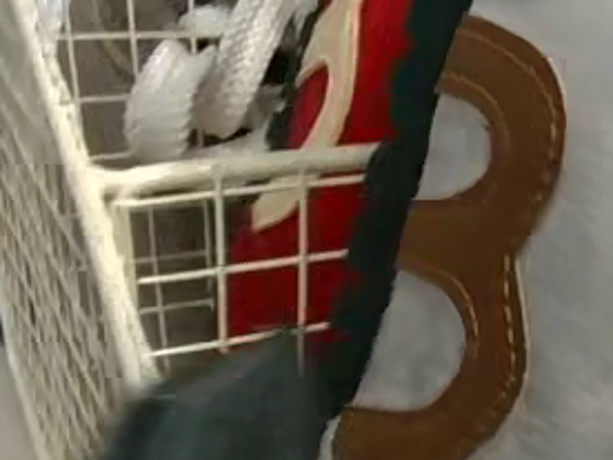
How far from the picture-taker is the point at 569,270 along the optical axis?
9.0cm

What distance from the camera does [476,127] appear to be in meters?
0.107

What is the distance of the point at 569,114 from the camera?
9.2cm

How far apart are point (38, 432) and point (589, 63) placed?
0.242 m

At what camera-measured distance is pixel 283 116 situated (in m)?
0.167

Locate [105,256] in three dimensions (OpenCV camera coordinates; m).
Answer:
(-0.027, 0.004, 0.124)

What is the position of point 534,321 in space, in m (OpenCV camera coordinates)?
(0.025, 0.010, 0.094)

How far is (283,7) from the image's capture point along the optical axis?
0.179 meters

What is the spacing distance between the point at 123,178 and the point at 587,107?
0.068m

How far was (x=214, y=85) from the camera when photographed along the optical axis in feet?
0.574

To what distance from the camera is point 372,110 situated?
134 mm

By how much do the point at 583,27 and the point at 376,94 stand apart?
4.7 centimetres

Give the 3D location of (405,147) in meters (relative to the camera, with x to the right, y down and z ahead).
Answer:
(0.014, -0.012, 0.124)

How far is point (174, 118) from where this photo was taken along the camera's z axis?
0.177 meters

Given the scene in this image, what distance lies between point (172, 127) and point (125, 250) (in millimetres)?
55

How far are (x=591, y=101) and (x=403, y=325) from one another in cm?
3.9

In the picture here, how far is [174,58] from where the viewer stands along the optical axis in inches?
7.15
